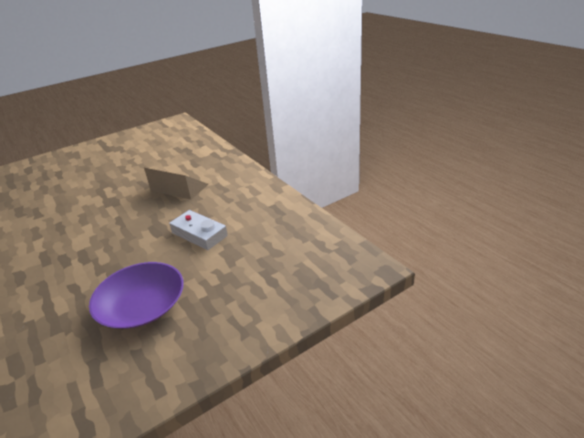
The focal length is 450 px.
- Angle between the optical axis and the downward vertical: 55 degrees
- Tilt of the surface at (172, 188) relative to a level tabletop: 90 degrees
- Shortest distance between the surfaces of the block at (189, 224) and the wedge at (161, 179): 0.079 meters
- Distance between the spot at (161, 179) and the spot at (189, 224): 0.180 meters
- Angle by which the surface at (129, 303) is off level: 0 degrees
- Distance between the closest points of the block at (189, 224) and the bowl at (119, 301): 0.085 meters
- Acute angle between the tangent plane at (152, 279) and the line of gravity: 58 degrees
